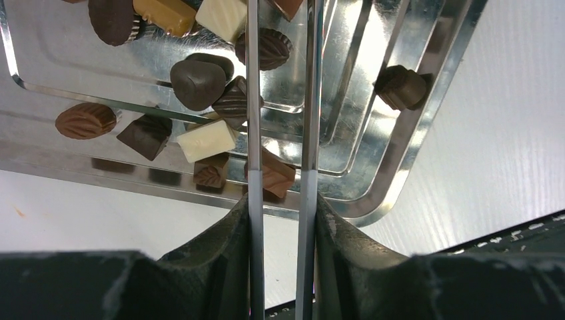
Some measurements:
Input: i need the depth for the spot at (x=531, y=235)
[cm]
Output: 25.5 cm
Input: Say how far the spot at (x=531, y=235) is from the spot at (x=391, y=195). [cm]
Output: 14.7 cm
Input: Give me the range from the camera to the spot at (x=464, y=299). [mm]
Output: 31 mm
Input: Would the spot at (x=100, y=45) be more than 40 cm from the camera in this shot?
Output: no
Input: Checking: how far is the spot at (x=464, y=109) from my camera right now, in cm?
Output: 20.4 cm
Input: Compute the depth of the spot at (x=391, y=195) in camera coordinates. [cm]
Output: 22.3 cm
